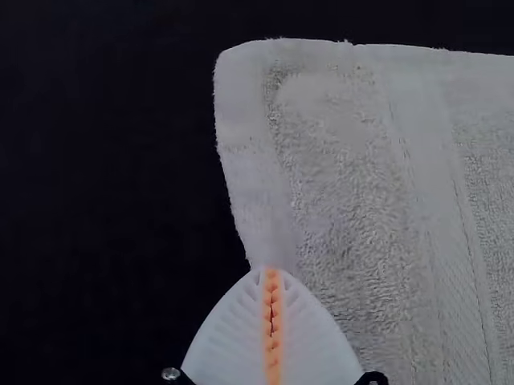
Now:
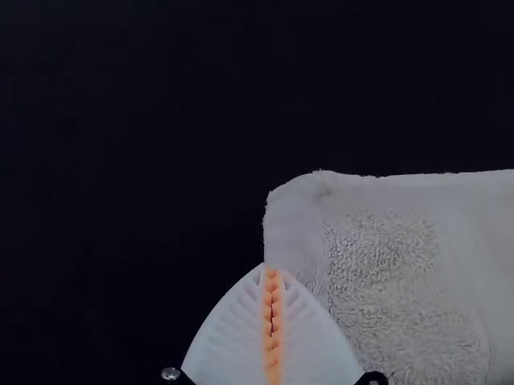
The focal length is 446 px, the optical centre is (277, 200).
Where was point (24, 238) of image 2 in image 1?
out of view
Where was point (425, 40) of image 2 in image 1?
out of view
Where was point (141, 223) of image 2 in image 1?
out of view
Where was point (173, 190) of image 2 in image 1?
out of view
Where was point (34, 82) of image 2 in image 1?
out of view
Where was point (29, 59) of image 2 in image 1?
out of view
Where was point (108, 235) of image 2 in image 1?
out of view
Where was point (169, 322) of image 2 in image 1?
out of view
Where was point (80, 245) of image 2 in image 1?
out of view
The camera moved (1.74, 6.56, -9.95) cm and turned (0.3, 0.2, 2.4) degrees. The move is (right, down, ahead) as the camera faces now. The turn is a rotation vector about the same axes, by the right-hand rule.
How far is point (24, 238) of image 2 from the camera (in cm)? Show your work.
Match in image 1: out of view, so can't triangulate
Estimated depth ≈ 20.5 cm
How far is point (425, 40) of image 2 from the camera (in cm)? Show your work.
Match in image 1: out of view, so can't triangulate
Estimated depth ≈ 25.5 cm
